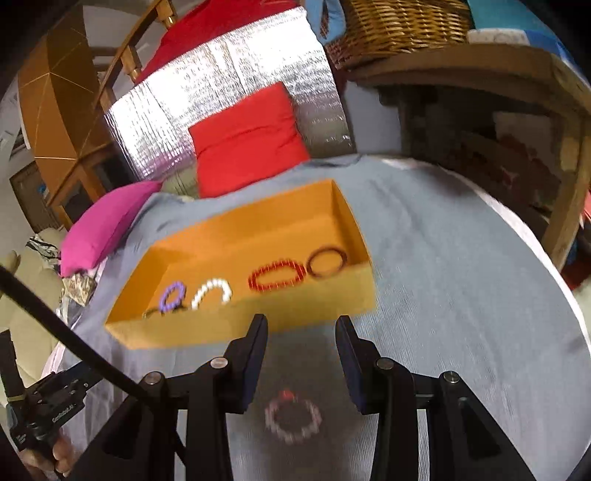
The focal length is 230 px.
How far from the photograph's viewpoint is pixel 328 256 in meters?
0.281

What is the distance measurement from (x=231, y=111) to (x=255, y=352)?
0.874 m

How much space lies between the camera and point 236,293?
28.2 cm

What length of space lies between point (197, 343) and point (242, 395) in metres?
0.204

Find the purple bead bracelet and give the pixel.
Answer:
(172, 295)

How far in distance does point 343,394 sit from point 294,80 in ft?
3.022

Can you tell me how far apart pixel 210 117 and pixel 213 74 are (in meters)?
0.190

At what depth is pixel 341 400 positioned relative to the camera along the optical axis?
15.7cm

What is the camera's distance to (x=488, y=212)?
0.251m

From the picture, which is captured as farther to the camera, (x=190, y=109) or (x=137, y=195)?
(x=190, y=109)

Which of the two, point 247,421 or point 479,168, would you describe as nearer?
point 247,421

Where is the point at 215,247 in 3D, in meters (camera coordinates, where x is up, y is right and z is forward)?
(0.023, -0.150, 0.385)

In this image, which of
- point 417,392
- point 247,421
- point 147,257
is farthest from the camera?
point 147,257

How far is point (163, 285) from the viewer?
369mm

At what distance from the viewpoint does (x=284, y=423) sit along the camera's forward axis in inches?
6.04

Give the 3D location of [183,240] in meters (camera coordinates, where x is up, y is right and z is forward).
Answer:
(0.037, -0.213, 0.376)

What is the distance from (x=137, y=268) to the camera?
333mm

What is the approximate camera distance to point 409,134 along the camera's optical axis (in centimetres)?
75.5
